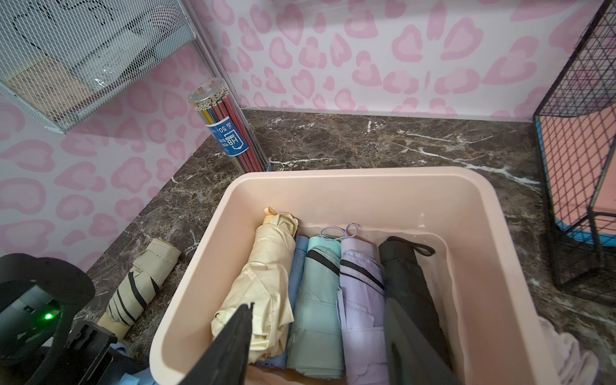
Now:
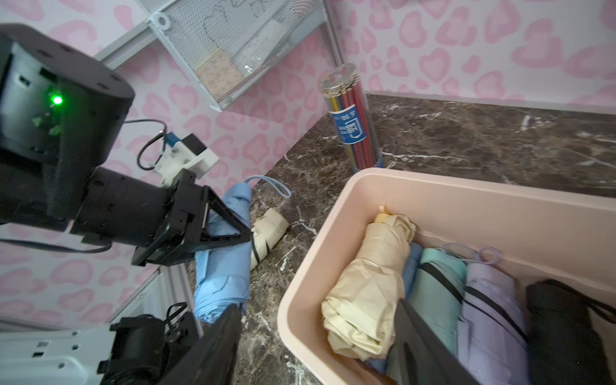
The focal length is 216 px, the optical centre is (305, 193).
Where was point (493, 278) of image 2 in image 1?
[357, 247]
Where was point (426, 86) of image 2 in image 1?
[302, 102]
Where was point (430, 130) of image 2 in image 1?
[308, 137]
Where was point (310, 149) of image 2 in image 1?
[201, 168]
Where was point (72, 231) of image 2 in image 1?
moved
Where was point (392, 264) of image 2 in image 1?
[278, 259]
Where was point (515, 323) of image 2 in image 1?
[375, 277]
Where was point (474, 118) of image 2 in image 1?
[337, 125]
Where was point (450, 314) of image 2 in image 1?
[331, 288]
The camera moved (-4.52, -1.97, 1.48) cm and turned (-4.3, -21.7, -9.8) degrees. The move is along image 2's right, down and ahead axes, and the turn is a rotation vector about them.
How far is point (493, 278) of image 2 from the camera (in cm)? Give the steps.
Same point in image 1: (357, 247)
Lens distortion: small
With the camera's turn undone = (357, 247) rotated by (4.3, 21.7, 9.8) degrees = (444, 255)
Disparity in x = 444 - 493 = -49 px
Pixels from centre = 444 - 305 = 139 px
Depth = (focal length · move right - pixels from centre · move ahead) / disparity = (216 · (-4.52) - 139 · 1.48) / (-49) = (-976.32 - 205.72) / (-49) = -1182.04 / (-49) = 24.1 cm
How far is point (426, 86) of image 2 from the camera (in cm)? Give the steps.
Same point in image 1: (302, 102)
Lens distortion: small, but non-square pixels can throw off triangulation
Depth ≈ 55.7 cm
